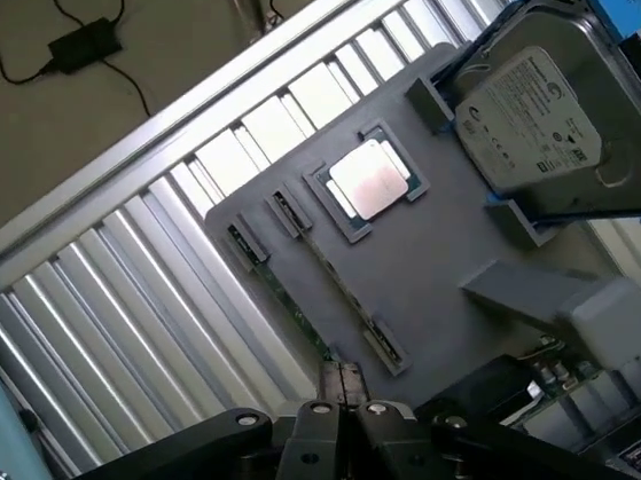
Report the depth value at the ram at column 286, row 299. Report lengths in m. 0.309 m.
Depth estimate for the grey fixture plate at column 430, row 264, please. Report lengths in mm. 311 mm.
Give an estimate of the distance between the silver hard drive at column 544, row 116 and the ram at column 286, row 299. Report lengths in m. 0.188 m.
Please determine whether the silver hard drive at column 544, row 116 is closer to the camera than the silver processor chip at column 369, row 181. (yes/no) Yes.
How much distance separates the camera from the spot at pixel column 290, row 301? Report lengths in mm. 309 mm.
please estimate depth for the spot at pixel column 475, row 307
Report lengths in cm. 31.3 cm.
